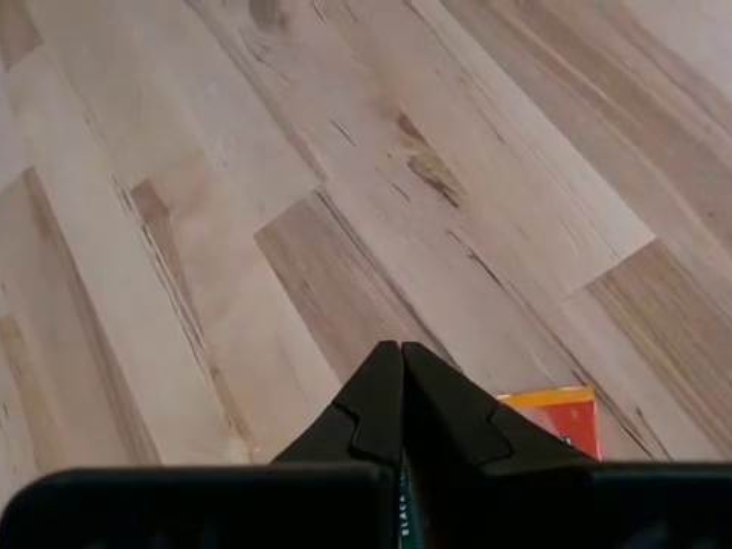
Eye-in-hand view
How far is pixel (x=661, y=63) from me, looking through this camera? Looks like 19.6 centimetres.
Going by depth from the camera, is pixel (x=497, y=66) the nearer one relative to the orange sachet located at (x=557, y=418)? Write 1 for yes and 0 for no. 0
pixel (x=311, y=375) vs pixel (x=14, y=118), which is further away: That's pixel (x=14, y=118).
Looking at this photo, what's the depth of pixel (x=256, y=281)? Depth: 22.1 centimetres.
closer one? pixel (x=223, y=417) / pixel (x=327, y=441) pixel (x=327, y=441)
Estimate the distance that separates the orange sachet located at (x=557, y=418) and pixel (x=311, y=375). About 9.6 centimetres, straight-line.
